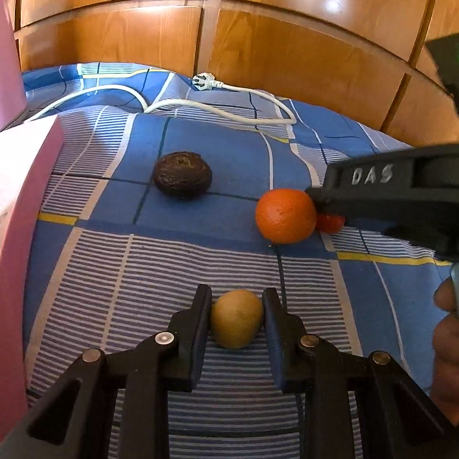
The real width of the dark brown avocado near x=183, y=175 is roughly 4.1 centimeters.
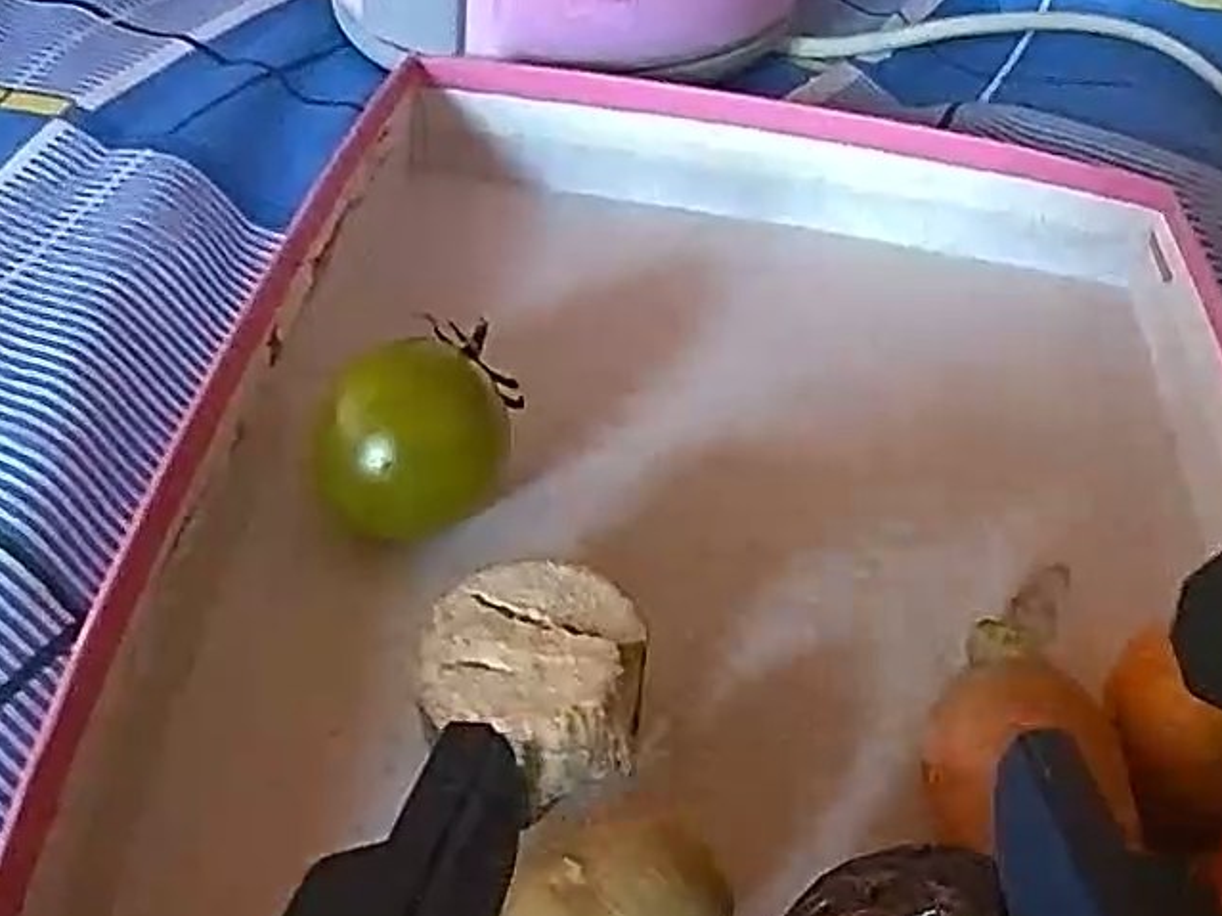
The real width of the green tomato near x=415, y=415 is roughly 3.1 centimeters.
